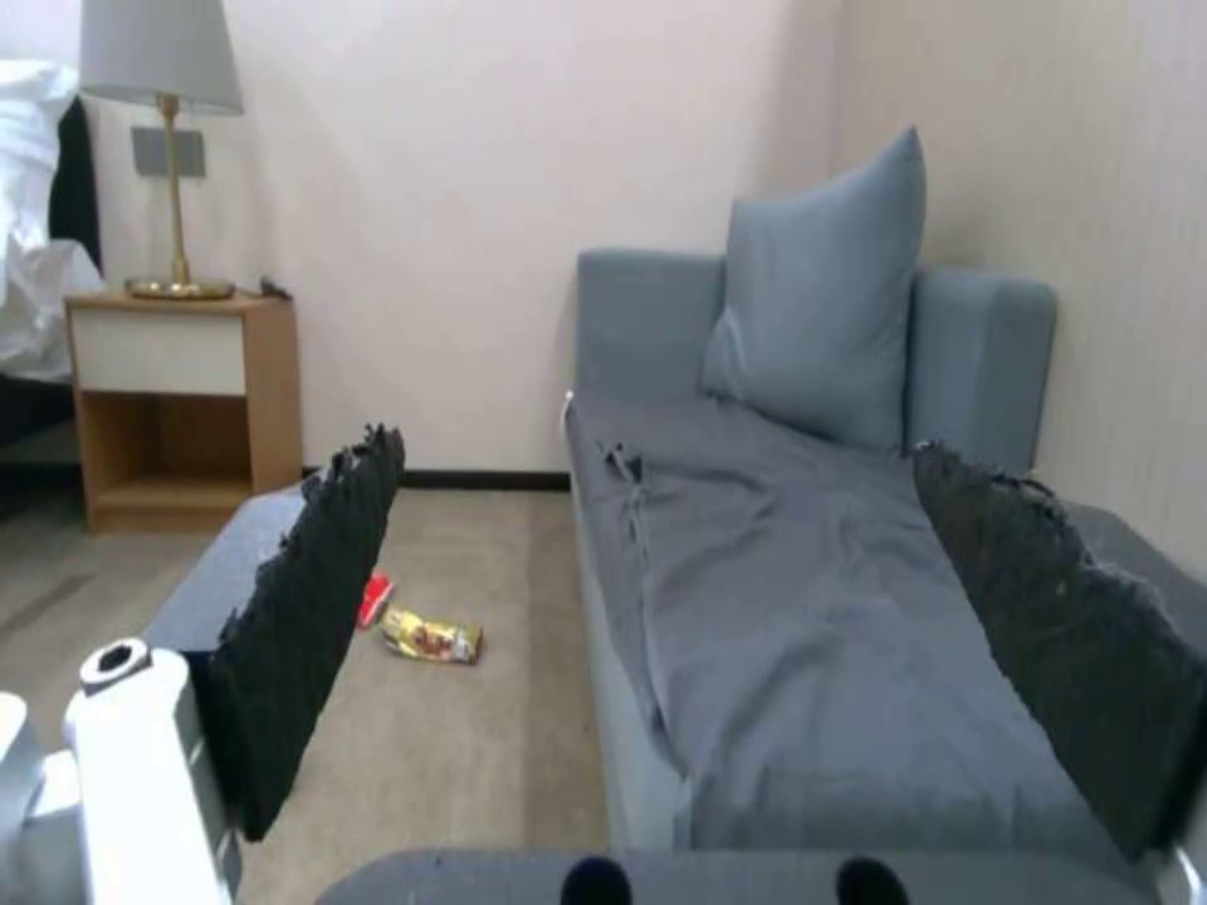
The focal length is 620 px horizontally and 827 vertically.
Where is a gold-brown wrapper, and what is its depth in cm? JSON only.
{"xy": [421, 639], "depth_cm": 119.6}
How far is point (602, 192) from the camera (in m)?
1.851
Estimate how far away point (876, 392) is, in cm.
123.0
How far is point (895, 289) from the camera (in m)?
1.206
